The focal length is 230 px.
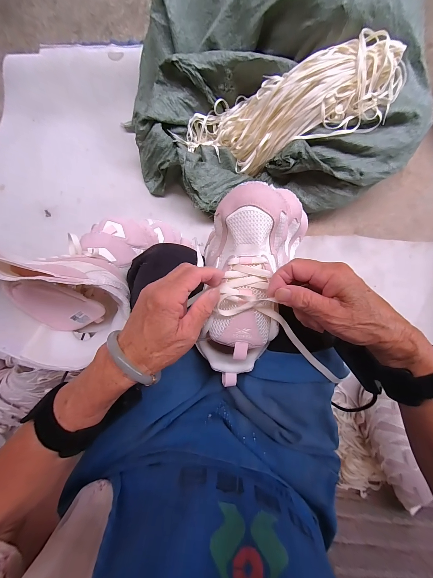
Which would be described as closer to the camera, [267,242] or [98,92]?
[267,242]

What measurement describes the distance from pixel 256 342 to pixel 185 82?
2.469 ft

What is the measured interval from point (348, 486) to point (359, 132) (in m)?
1.044

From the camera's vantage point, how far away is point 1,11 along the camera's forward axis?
80.5 cm

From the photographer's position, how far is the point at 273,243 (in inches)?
11.48

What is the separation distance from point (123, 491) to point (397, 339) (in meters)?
0.308

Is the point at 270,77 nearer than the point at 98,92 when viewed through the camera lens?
Yes

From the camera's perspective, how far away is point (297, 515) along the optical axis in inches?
9.47

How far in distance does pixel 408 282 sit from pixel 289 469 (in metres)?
0.750

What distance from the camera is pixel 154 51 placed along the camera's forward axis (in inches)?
25.08

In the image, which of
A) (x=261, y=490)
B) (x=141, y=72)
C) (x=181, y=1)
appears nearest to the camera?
(x=261, y=490)

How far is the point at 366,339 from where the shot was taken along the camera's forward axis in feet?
0.645

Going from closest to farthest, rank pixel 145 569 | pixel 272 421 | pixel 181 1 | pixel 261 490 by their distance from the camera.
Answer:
pixel 145 569 < pixel 261 490 < pixel 272 421 < pixel 181 1

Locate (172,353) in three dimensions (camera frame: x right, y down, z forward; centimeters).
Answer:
(-4.1, 6.0, 20.9)

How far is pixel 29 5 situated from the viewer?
81.9 centimetres

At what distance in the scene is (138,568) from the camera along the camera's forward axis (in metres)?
0.177

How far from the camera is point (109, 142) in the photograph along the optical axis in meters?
0.751

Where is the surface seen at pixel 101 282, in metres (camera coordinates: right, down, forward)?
(-0.157, -0.009, 0.309)

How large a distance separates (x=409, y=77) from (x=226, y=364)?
819 millimetres

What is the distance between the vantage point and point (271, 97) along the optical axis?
22.81 inches

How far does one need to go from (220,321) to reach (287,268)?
9.9 cm

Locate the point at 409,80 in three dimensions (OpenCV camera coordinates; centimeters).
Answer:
(47.9, -51.7, 56.1)

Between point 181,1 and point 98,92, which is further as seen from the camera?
point 98,92
